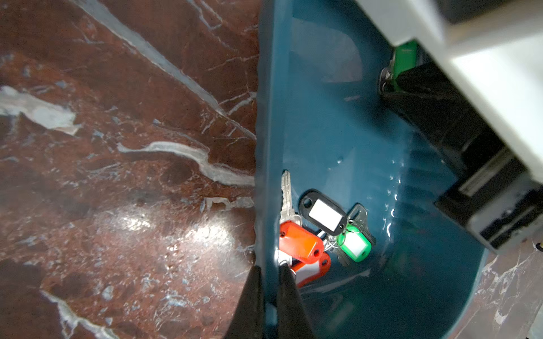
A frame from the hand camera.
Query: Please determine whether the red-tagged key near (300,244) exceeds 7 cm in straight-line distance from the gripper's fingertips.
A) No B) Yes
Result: A
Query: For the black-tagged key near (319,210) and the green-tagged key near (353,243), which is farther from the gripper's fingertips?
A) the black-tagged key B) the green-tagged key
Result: B
